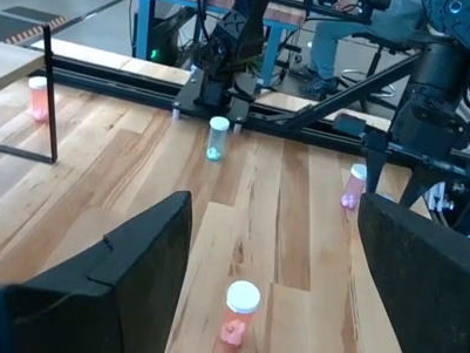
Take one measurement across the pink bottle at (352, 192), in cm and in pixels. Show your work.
Actual span ≈ 7.0 cm
Edges: (347, 211), (362, 164)
Span in the image = √((362 - 347)² + (211 - 164)²) = 49 px
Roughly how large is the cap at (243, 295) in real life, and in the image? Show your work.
Actual span ≈ 2.5 cm
Edges: (243, 280), (243, 313)
Span in the image = 313 - 280 = 33 px
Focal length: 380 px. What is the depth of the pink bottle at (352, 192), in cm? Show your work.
Distance from the camera = focal length · actual span / span in the image = 380 · 7.0 / 49 = 54.3 cm
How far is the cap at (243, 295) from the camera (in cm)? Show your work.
Distance from the camera = focal length · actual span / span in the image = 380 · 2.5 / 33 = 28.8 cm
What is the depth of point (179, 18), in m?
2.175
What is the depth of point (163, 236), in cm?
7.7
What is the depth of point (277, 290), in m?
0.390
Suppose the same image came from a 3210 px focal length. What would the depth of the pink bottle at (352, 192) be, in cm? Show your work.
Distance from the camera = focal length · actual span / span in the image = 3210 · 7.0 / 49 = 458.6 cm
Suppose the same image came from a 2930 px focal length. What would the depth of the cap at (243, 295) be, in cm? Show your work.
Distance from the camera = focal length · actual span / span in the image = 2930 · 2.5 / 33 = 222.0 cm
